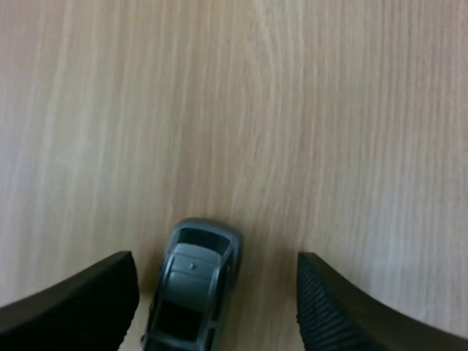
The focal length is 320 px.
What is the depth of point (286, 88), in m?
0.13
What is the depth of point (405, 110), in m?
0.12
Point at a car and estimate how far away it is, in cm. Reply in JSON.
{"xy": [189, 307], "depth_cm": 10.0}
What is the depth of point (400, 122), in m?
0.12
